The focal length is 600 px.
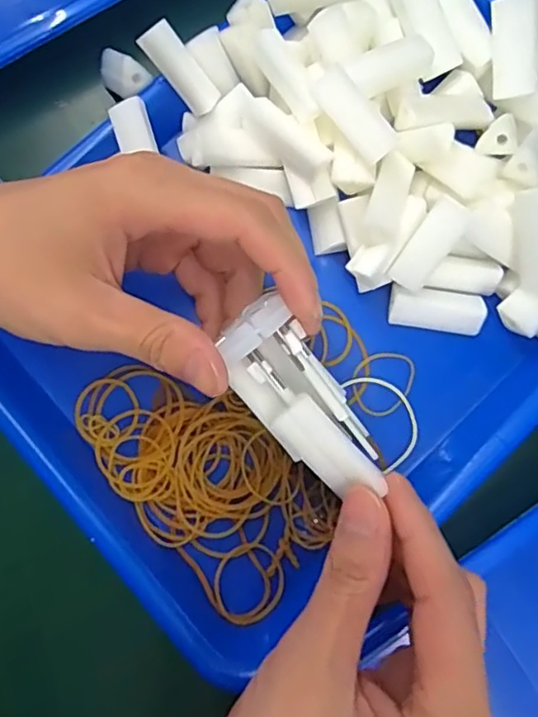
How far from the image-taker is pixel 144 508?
29.4 cm

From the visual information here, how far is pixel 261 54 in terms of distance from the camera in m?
0.265

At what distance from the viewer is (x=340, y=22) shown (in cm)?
26.4

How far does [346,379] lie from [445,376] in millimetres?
51

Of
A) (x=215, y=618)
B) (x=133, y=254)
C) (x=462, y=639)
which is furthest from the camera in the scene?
(x=215, y=618)

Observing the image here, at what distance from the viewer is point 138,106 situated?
0.903ft

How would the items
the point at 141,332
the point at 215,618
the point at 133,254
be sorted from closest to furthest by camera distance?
the point at 141,332
the point at 133,254
the point at 215,618

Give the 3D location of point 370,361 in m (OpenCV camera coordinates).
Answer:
(0.050, -0.002, 0.301)

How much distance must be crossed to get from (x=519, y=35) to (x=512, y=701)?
0.332 metres

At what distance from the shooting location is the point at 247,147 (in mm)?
284

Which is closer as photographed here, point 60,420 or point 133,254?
point 133,254

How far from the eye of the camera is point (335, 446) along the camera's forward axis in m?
0.221

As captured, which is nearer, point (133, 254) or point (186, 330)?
point (186, 330)

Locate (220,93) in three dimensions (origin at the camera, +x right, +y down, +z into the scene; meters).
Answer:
(-0.025, -0.135, 0.285)

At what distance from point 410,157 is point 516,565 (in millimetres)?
211

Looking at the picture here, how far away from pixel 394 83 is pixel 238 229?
138 mm

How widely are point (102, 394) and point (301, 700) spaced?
0.165 m

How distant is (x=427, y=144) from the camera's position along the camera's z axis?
271 mm

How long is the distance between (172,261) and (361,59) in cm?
13.3

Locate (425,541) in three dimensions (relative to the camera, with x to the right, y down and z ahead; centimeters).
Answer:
(5.1, 5.7, 20.3)

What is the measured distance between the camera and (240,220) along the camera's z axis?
0.644 feet

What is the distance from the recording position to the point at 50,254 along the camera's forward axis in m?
0.204

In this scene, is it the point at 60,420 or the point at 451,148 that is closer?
the point at 451,148
